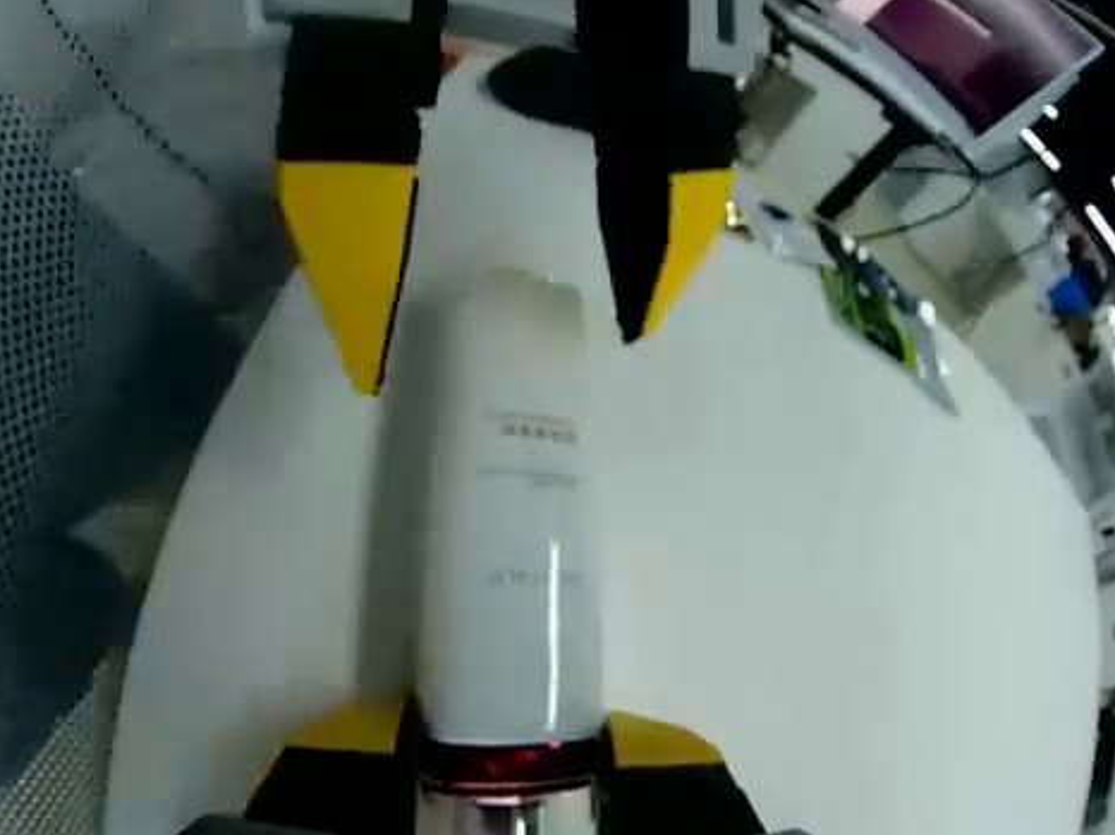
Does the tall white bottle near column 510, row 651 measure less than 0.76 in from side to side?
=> No
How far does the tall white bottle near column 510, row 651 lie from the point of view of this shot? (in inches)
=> Approx. 3.7 in
